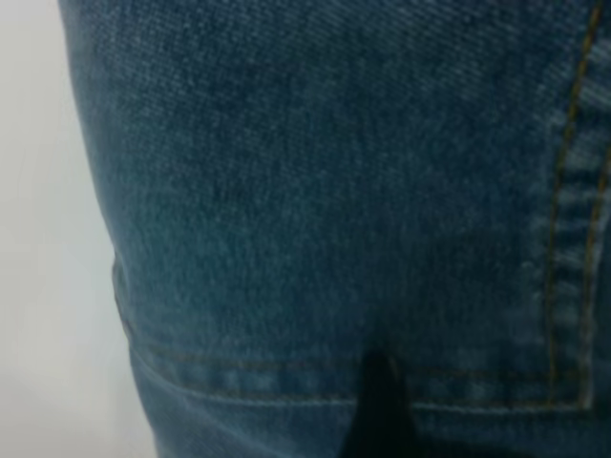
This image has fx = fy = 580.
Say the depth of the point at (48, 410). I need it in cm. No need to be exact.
I'd say 22 cm.
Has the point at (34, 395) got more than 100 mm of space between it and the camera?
yes
